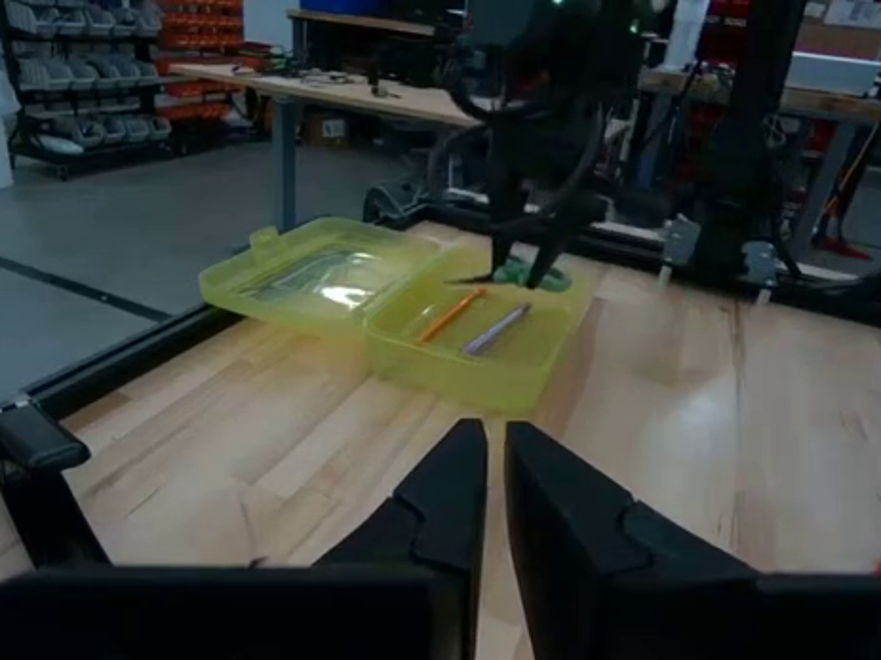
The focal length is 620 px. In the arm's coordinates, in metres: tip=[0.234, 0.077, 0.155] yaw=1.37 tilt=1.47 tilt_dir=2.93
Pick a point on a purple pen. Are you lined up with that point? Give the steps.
Purple pen: pixel (484, 341)
Where the gripper would land if lowered vertically: below the picture
Offset right in the picture ≈ 0.035 m
Offset up in the picture ≈ 0.367 m
Picture right, in the arm's axes = (cos(yaw), sin(yaw)) = (cos(1.37), sin(1.37)) = (0.199, 0.980)
Picture up, in the arm's axes = (-sin(yaw), cos(yaw)) = (-0.980, 0.199)
Move = offset right × picture right + offset up × picture up = 0.035 × (0.199, 0.980) + 0.367 × (-0.980, 0.199) = (-0.353, 0.107) m
Goal = tip + move = (0.234, 0.077) + (-0.353, 0.107) = (-0.119, 0.184) m
Length of the move = √((-0.353)² + 0.107²) = 0.369 m
Lined up (within 0.02 m)? 0.369 ≥ 0.02, so no
